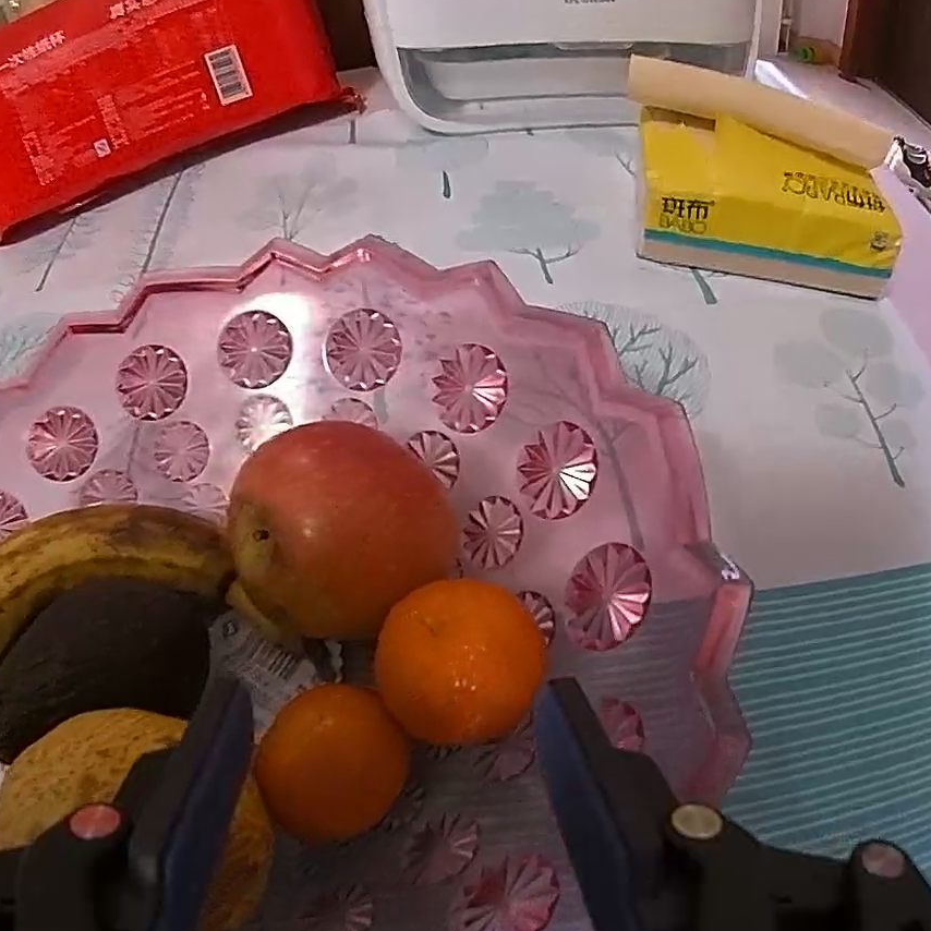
the red apple at (338,522) grasp width (mm) = 70
the big orange at (459,665) grasp width (mm) = 43
3D dist the red apple at (338,522) to the big orange at (459,665) (mm) = 50
